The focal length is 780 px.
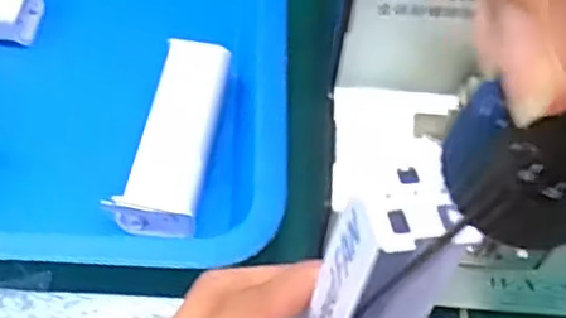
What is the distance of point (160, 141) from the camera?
36.1 cm

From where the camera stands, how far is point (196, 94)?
37.9 centimetres

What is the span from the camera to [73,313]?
33.5 centimetres

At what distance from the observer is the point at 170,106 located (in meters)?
0.37

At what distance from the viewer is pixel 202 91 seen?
381 millimetres

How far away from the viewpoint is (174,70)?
1.265 feet
